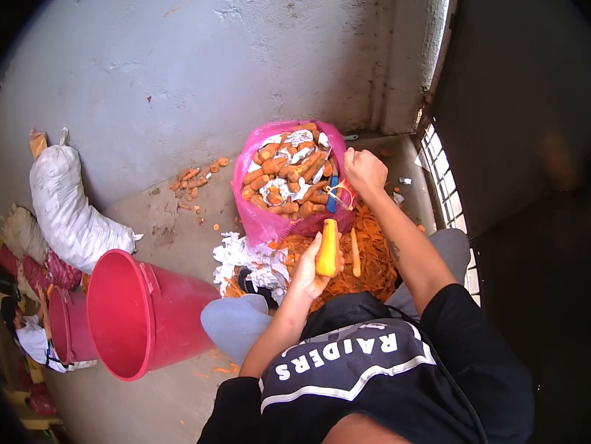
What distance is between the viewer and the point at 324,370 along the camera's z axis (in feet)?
0.747

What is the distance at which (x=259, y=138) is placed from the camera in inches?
33.89

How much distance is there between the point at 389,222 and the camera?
1.240ft

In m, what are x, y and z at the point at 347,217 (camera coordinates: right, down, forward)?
(0.208, -0.019, 0.890)

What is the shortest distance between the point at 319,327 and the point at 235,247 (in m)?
0.700

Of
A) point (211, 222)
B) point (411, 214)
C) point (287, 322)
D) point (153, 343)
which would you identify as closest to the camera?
point (287, 322)

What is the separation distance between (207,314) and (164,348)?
0.794 ft

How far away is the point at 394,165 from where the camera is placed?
1074 millimetres

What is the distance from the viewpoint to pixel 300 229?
0.860m

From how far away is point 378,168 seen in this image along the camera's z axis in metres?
0.423

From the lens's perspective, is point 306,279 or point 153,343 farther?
point 153,343

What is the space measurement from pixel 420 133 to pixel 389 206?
89.0 centimetres

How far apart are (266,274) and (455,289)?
73.2 cm

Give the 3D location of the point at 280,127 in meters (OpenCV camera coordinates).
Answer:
(-0.066, -0.384, 0.871)

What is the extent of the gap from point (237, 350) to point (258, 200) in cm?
52.8

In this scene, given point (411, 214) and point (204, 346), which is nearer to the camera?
point (204, 346)

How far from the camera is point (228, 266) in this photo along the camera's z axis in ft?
3.350

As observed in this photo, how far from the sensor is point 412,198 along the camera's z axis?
3.209ft

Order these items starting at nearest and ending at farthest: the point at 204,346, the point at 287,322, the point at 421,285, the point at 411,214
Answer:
the point at 421,285 < the point at 287,322 < the point at 204,346 < the point at 411,214

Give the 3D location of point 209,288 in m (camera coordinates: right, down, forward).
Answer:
(-0.404, 0.303, 0.968)

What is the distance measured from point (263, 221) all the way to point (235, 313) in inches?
11.75

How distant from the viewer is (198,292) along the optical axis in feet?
2.808

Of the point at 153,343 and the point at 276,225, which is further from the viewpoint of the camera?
the point at 276,225
